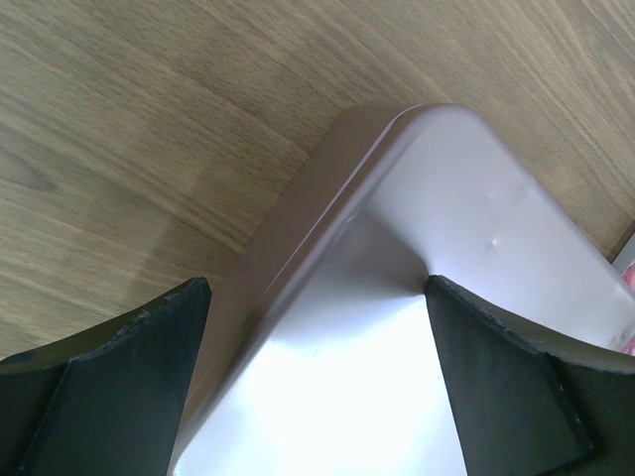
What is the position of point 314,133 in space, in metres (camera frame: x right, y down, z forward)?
(-0.003, -0.052, 0.186)

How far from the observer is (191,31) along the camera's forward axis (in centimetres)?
15.6

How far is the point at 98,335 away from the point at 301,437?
0.091 metres

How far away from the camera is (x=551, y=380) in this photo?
0.070 metres

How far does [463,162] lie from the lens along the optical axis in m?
0.141

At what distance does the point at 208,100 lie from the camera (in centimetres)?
16.6

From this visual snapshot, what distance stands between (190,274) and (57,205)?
0.062m

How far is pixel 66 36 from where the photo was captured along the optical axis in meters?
0.143

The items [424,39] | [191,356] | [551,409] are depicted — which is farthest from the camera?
[424,39]

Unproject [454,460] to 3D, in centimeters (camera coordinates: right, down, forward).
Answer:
(6.5, 10.7, 18.7)

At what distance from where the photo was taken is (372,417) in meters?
0.159

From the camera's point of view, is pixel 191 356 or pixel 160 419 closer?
pixel 160 419

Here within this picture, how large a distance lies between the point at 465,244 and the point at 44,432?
0.451 ft

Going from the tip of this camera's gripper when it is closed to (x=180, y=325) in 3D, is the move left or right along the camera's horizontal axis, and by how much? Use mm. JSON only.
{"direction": "left", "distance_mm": 42}

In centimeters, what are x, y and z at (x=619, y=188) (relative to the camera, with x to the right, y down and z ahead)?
(21.2, -3.7, 27.2)

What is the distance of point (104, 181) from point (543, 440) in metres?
0.172

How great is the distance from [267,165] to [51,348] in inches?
4.73

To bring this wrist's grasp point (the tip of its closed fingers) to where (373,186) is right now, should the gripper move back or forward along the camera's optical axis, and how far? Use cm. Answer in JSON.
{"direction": "back", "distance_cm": 1.8}

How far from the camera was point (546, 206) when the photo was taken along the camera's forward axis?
161 mm

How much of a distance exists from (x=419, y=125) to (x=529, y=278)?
0.287 feet

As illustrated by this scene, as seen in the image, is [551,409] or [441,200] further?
[441,200]

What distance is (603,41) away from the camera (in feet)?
0.748

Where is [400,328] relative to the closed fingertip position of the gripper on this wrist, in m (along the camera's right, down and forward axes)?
(0.033, 0.016, 0.001)

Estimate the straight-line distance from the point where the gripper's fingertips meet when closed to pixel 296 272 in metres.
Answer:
0.019

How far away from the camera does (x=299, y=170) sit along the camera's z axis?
0.189 m

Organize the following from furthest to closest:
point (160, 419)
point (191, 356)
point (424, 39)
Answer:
1. point (424, 39)
2. point (191, 356)
3. point (160, 419)
